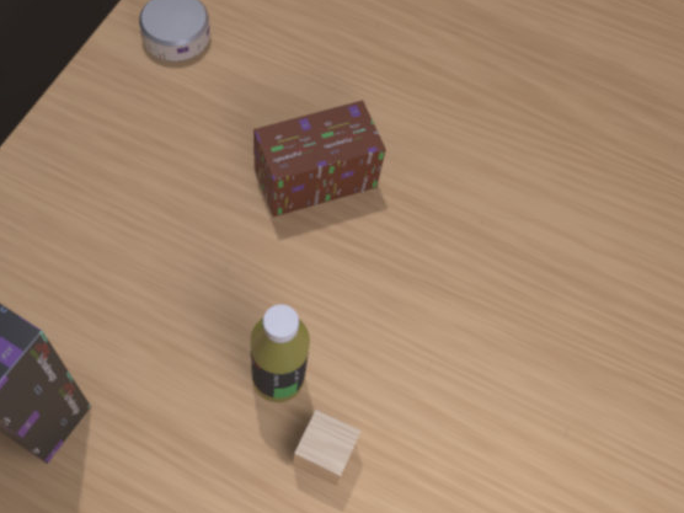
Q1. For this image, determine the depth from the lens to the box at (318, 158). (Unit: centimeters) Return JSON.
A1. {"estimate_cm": 86.8}

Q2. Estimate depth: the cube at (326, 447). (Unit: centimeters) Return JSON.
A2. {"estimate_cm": 76.1}

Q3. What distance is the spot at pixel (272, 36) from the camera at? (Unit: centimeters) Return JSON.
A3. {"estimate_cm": 103.9}

